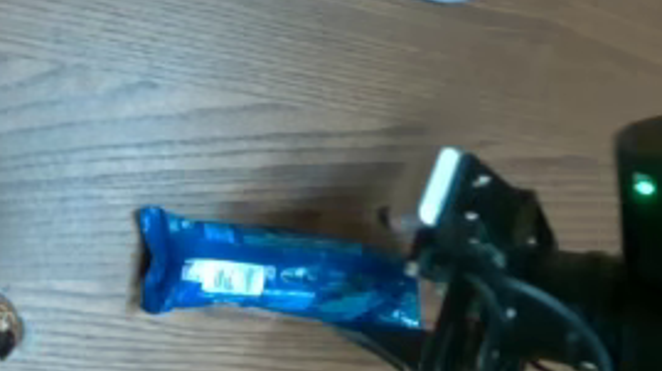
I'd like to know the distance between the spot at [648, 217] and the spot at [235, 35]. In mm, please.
268 mm or so.
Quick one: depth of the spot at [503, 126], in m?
I'd estimate 0.596 m.
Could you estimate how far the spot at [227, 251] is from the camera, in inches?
Estimated at 18.4 in.
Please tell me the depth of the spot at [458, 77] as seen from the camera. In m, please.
Somewhere near 0.576 m.
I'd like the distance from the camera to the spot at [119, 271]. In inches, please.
Its depth is about 18.1 in.
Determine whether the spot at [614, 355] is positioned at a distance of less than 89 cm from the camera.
Yes
